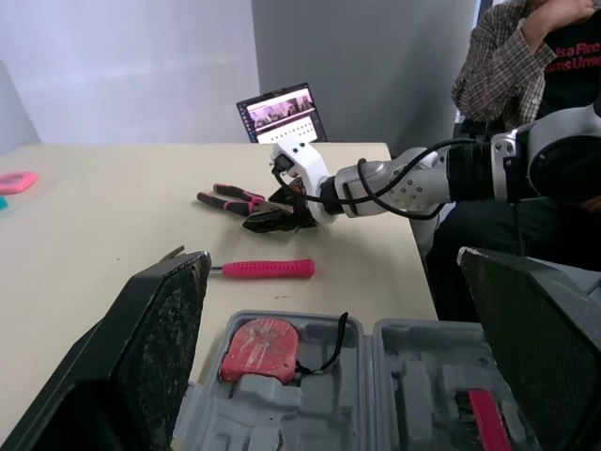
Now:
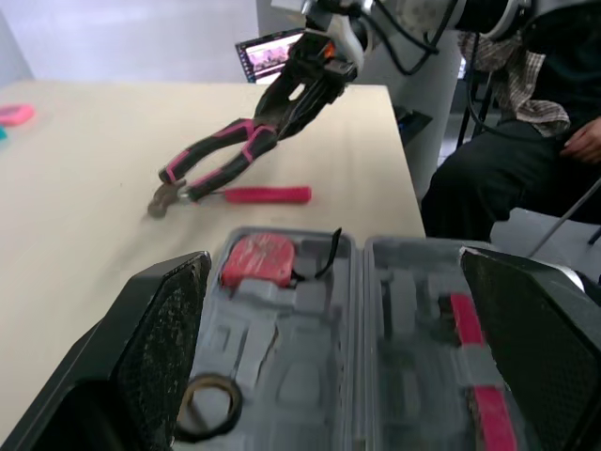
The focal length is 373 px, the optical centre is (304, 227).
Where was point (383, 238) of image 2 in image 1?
[392, 322]
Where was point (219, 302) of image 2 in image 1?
[218, 402]
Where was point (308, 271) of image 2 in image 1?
[313, 362]
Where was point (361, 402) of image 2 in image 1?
out of view
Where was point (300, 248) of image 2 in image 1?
[305, 334]
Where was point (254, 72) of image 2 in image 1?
[255, 128]
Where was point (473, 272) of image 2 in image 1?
on the gripper
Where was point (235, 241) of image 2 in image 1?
[235, 328]
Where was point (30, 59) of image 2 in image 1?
[37, 123]
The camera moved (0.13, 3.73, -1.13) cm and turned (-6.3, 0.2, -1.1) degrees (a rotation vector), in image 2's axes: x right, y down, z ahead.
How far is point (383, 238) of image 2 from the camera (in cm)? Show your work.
Match in image 1: (392, 322)
Lens distortion: small
With the camera's turn undone = (392, 322) rotated by (6.3, -0.2, 1.1) degrees = (387, 281)
Parallax in y = 281 - 238 = 43 px
Pixels from centre = 281 - 227 = 54 px
Depth = (focal length · move down - pixels from centre · move ahead) / parallax = (373 · 3.73 - 54 · (-1.13)) / 43 = (1391.29 - (-61.02)) / 43 = 1452.31 / 43 = 33.8 cm
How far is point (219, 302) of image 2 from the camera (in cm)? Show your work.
Match in image 1: (218, 402)
Lens distortion: small
With the camera's turn undone = (218, 402) rotated by (6.3, -0.2, 1.1) degrees = (218, 353)
Parallax in y = 353 - 302 = 51 px
Pixels from centre = 353 - 227 = 126 px
Depth = (focal length · move down - pixels from centre · move ahead) / parallax = (373 · 3.73 - 126 · (-1.13)) / 51 = (1391.29 - (-142.38)) / 51 = 1533.67 / 51 = 30.1 cm
